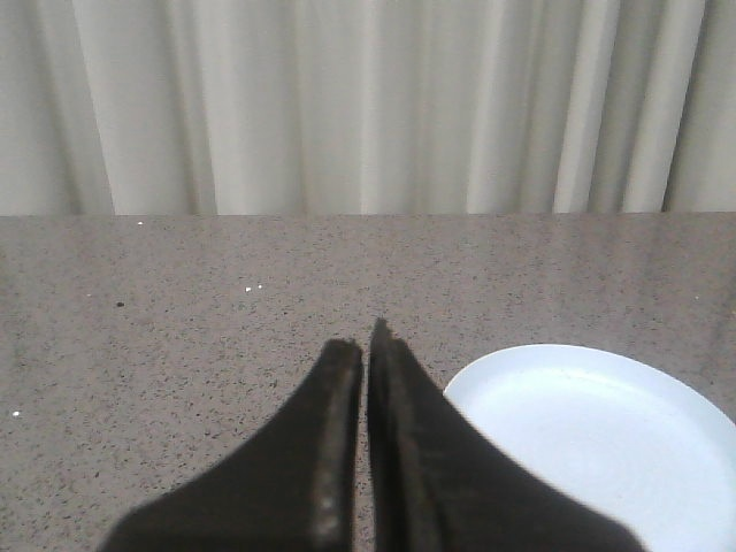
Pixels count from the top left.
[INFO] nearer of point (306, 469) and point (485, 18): point (306, 469)
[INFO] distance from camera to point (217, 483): 6.3cm
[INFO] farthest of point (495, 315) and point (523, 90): point (523, 90)
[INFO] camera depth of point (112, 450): 35.9cm
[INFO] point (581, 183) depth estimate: 68.6cm
